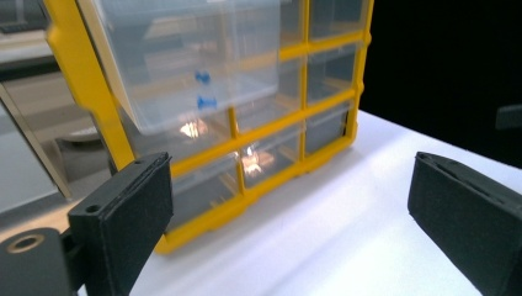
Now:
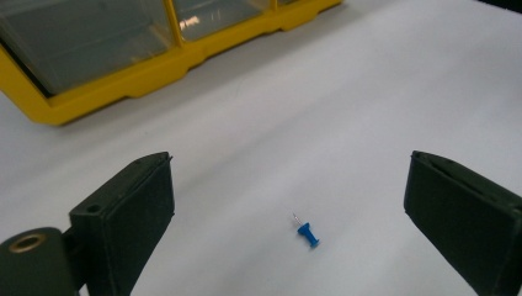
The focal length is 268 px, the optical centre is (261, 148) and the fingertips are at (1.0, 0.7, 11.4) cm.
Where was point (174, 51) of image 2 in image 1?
[238, 197]
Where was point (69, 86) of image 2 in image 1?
[174, 227]
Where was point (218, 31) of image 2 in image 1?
[266, 179]
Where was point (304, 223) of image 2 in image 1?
out of view
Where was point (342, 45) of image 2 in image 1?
[352, 183]
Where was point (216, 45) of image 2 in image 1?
[265, 190]
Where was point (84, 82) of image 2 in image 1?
[184, 222]
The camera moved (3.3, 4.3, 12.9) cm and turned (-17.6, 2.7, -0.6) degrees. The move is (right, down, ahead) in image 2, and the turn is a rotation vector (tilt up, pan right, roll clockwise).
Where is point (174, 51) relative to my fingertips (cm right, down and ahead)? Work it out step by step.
In image 1: (238, 197)
Lens distortion: small
Corrected for the turn = (238, 197) rotated by (17.6, -2.7, 0.6) degrees = (225, 114)
Shift in y = 114 − 51 = 63 px
Pixels from centre = 114 − 148 = -34 px
Depth = (focal length × move down − pixels from centre × move ahead) / shift = (268 × 4.3 − (-34) × 12.9) / 63 = (1152.4 − (-438.6)) / 63 = 1591 / 63 = 25.3 cm
Right of the camera = (x − centre x) × depth / focal length = (174 − 261) × 25.3 / 268 = -8.2 cm
Down from the camera = (y − centre y) × depth / focal length = (51 − 148) × 25.3 / 268 = -9.2 cm
From the fingertips = (right, down, depth) − fingertips = (-8.2, -9.2, 25.3) − (1.0, 0.7, 11.4) = (-9.2, -9.9, 13.9) cm
Between the fingers? no
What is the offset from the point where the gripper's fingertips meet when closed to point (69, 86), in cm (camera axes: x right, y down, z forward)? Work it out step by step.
In image 1: (174, 227)
Lens distortion: small
Corrected for the turn = (174, 227) rotated by (17.6, -2.7, 0.6) degrees = (163, 142)
Shift in x = 163 − 69 = 94 px
Pixels from centre = 163 − 261 = -98 px
Depth = (focal length × move right − pixels from centre × move ahead) / shift = (268 × 3.3 − (-98) × 12.9) / 94 = (884.4 − (-1264.2)) / 94 = 2148.6 / 94 = 22.9 cm
Right of the camera ≈ -16.6 cm
Down from the camera ≈ -5.3 cm
From the fingertips = (right, down, depth) − fingertips = (-16.6, -5.3, 22.9) − (1.0, 0.7, 11.4) = (-17.6, -6.0, 11.5) cm
Between the fingers? no
